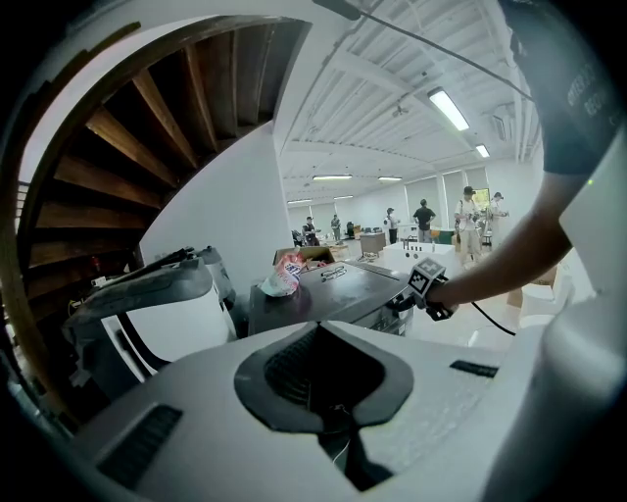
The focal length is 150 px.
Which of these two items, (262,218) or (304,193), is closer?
(262,218)

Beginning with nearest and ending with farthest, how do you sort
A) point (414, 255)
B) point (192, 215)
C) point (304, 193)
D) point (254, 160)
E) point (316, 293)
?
point (316, 293), point (192, 215), point (254, 160), point (414, 255), point (304, 193)

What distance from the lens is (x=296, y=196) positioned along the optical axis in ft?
16.930

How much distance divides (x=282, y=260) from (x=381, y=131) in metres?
3.005

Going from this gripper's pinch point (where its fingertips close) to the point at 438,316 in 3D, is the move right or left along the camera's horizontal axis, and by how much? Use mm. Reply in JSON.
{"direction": "right", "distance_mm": 329}

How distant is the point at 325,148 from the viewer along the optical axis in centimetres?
249.0

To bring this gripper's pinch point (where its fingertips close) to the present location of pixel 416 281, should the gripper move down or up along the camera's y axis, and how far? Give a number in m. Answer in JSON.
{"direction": "down", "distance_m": 0.033}

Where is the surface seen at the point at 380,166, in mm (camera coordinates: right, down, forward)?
(1943, -2493, 3865)

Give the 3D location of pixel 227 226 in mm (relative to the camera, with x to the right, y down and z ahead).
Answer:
(-958, -247, 1470)

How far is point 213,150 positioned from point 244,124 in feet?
1.544

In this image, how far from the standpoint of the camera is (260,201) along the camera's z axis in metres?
1.620

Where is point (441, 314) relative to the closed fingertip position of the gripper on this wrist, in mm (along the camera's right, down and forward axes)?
(329, 120, 196)

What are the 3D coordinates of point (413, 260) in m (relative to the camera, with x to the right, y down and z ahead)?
(2.061, 0.226, 2.761)

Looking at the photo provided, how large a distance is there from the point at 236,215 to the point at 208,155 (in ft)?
2.437

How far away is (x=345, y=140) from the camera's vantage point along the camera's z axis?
2.465 m

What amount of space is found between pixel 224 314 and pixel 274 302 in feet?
0.861

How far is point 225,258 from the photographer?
1.483 m

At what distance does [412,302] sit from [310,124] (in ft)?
8.304

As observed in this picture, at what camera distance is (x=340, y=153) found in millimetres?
2703

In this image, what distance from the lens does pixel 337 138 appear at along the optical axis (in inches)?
92.97

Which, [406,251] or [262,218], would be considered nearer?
[262,218]

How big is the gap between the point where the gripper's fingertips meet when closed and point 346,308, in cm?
37.9

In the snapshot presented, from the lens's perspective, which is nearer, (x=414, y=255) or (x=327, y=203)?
(x=414, y=255)

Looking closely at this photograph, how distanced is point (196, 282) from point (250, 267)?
4.013 ft

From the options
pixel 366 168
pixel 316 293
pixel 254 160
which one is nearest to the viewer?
pixel 316 293

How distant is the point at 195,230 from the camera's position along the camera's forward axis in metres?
1.306

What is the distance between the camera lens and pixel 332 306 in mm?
478
